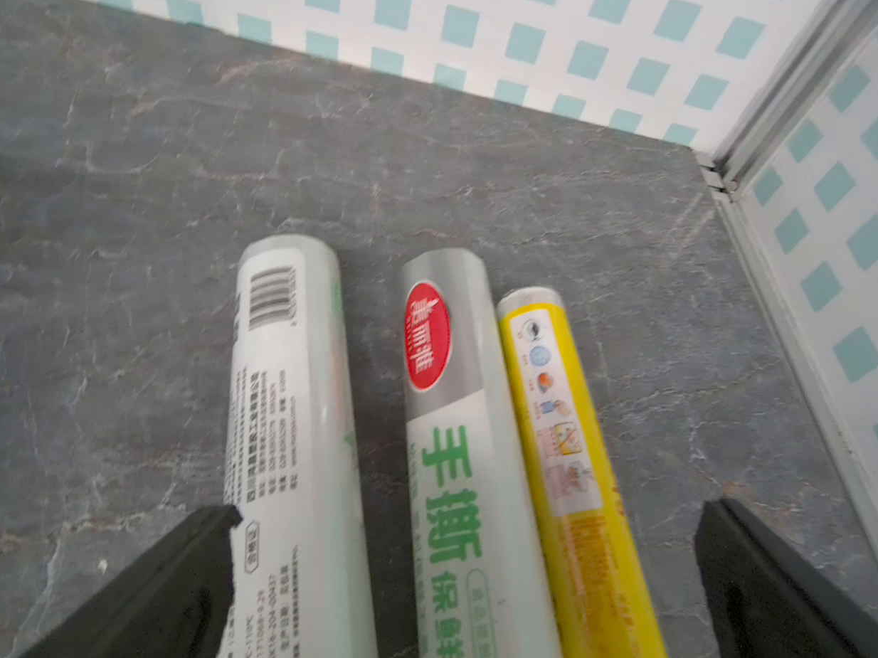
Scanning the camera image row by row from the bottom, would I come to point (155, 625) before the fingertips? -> Yes
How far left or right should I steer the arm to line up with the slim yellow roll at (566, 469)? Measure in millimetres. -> right 42
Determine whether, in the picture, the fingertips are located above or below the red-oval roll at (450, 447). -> Below
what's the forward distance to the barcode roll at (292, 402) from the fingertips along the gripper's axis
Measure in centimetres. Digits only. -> 8.1
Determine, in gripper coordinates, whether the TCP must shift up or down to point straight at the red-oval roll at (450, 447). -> down
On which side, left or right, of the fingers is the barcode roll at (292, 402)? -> left
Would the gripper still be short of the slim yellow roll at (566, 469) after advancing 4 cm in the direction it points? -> Yes
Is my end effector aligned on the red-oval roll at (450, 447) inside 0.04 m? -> No
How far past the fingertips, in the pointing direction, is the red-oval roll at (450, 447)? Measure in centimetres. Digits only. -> 7.7
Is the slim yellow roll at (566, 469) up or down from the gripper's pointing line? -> down
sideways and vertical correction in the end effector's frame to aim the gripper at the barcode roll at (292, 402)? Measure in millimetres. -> left 66 / down 37
